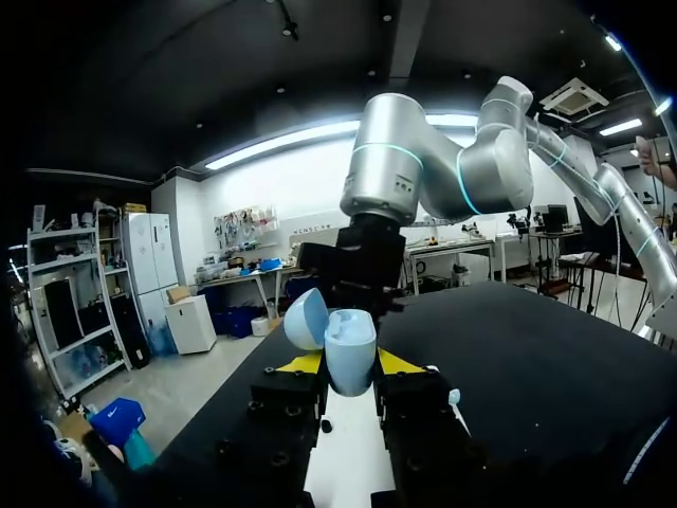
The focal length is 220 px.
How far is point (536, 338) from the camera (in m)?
0.27
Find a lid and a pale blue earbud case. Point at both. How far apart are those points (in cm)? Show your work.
Lid: at (305, 319), depth ≈ 10.2 cm
Pale blue earbud case: at (349, 361), depth ≈ 9.6 cm
Gap across the image ≈ 2.8 cm
Depth gap = 10.2 - 9.6 = 0.6 cm
Total distance = sqrt(gap across the image^2 + depth gap^2) = sqrt(2.8^2 + 0.6^2) = 2.9 cm
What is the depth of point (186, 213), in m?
2.77
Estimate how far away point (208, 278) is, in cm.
270.1
